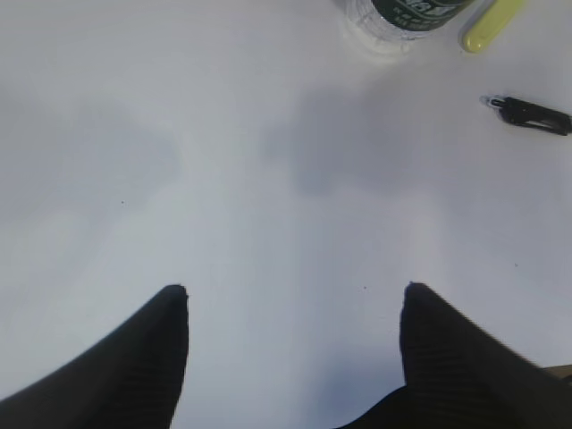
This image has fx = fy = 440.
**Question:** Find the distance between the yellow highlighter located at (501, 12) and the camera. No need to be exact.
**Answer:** 0.29 m

